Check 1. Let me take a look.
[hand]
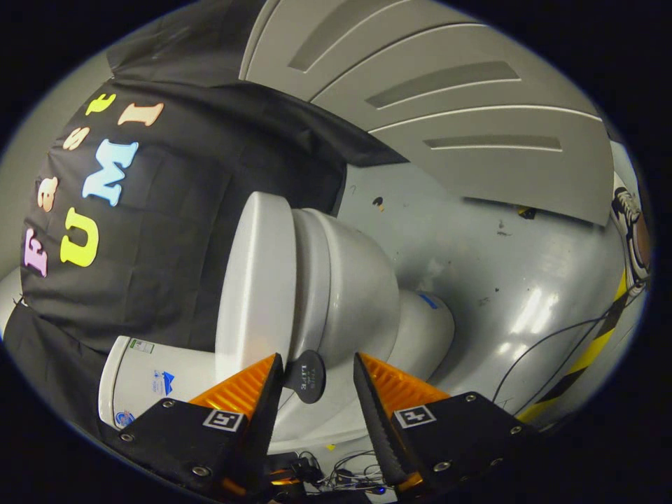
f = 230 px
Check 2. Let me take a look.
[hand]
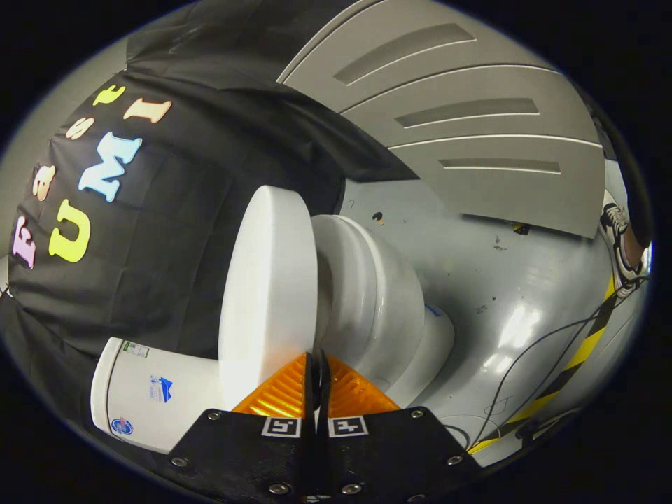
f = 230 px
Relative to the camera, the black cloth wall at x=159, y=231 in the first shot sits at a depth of 79cm.
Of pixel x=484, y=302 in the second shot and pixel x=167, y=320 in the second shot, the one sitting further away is pixel x=167, y=320 in the second shot.
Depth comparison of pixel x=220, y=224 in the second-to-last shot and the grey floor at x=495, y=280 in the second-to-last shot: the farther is pixel x=220, y=224 in the second-to-last shot.
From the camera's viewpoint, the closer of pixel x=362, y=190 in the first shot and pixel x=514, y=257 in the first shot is pixel x=514, y=257 in the first shot.
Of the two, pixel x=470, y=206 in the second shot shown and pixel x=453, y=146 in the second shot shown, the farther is pixel x=470, y=206 in the second shot shown.
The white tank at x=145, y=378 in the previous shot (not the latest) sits 26cm from the camera.
